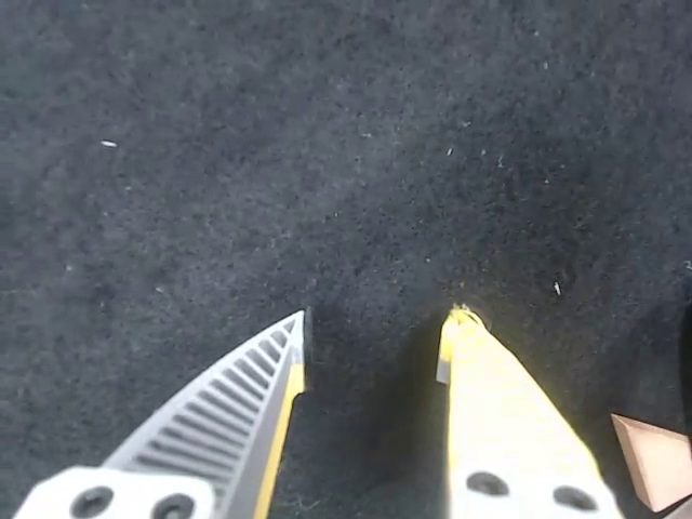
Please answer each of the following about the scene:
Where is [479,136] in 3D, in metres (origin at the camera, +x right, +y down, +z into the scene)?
(0.037, -0.029, 0.125)

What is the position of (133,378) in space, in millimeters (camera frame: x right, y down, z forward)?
(-51, 32, 125)

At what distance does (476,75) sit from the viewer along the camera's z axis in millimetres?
121

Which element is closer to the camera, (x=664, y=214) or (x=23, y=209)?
(x=23, y=209)

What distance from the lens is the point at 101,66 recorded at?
11.1cm

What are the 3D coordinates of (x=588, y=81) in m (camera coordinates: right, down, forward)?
(0.065, -0.044, 0.126)

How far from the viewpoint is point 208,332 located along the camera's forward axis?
0.125 meters

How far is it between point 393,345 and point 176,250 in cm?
6.1

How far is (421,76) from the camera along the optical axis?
0.120 metres

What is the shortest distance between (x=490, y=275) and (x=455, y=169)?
1.19 inches

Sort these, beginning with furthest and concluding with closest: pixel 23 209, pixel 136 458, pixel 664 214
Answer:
1. pixel 664 214
2. pixel 23 209
3. pixel 136 458

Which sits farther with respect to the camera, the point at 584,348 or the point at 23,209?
the point at 584,348

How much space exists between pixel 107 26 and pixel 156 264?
55 mm

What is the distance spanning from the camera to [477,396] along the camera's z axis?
0.094 metres

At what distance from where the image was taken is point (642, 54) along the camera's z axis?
0.415 feet

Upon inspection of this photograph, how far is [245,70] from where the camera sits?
114 millimetres

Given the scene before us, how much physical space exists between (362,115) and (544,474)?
3.32 inches

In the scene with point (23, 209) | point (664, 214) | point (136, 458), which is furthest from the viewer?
point (664, 214)

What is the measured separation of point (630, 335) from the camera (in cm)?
14.2

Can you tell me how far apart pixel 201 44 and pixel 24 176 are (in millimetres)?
51

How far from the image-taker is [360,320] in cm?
13.0

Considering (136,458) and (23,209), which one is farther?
(23,209)

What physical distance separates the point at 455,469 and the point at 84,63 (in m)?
0.111
